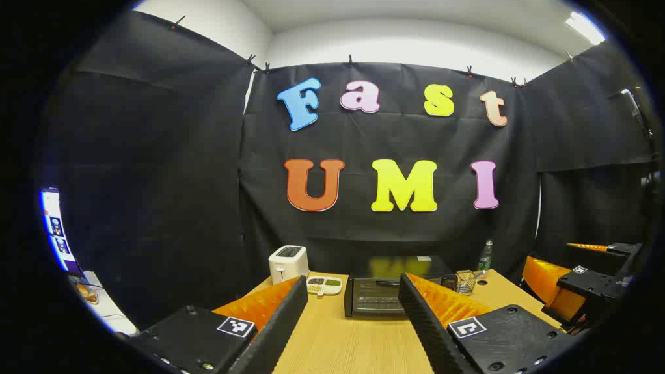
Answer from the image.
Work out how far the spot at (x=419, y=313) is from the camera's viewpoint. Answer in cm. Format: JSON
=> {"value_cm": 8.8}
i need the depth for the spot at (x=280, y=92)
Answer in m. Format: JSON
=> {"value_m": 1.041}
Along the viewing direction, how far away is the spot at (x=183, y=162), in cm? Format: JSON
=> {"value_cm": 65.4}
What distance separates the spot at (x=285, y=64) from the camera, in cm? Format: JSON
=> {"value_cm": 112.9}
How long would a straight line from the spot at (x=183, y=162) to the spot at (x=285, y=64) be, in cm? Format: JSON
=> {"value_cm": 96.3}
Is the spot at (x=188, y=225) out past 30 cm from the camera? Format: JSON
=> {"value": true}
